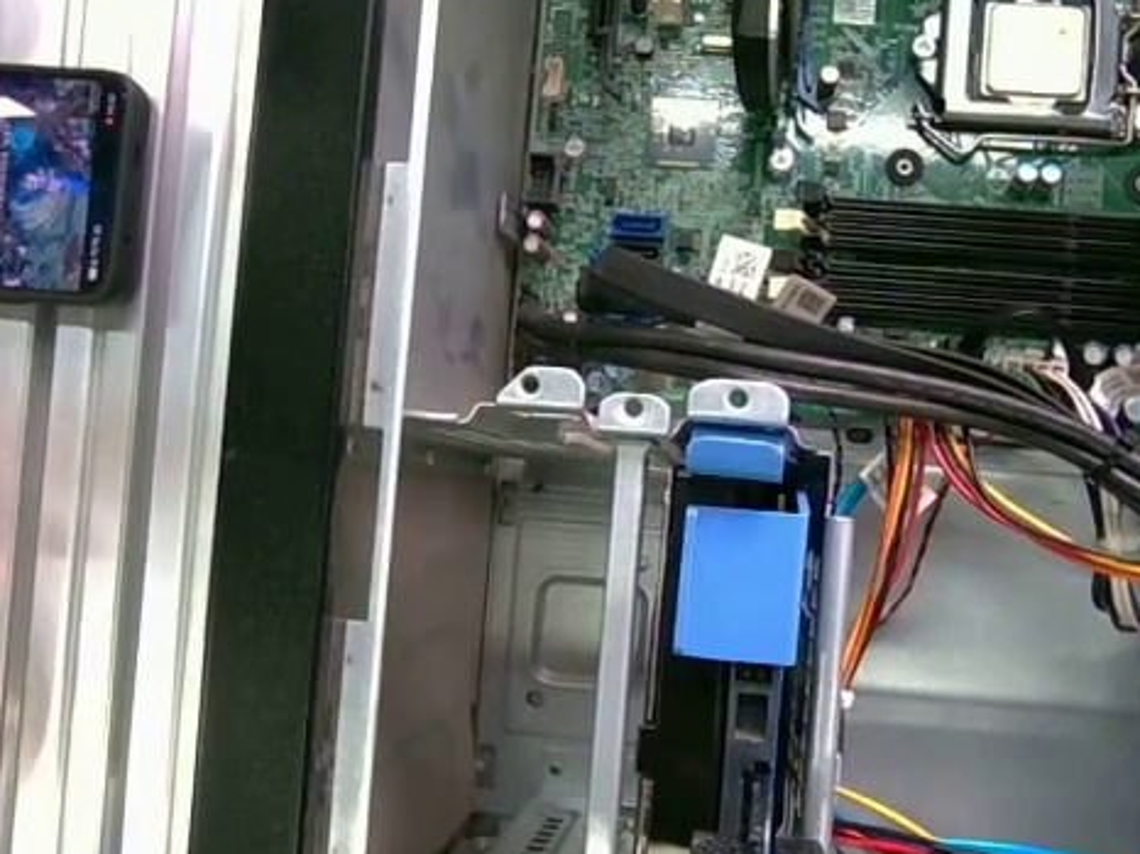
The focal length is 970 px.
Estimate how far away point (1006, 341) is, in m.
0.299
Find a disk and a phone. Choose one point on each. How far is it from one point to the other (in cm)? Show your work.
Disk: pixel (740, 595), depth ≈ 16.6 cm
Phone: pixel (18, 177), depth ≈ 32.9 cm
Gap across the image ≈ 27.3 cm
Depth gap = 32.9 - 16.6 = 16.3 cm
Straight-line distance = √(gap across the image² + depth gap²) = √(27.3² + 16.3²) = 31.8 cm
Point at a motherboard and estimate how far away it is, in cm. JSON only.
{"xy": [1018, 140], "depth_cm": 30.5}
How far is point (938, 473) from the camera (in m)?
0.322
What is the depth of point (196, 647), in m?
0.335
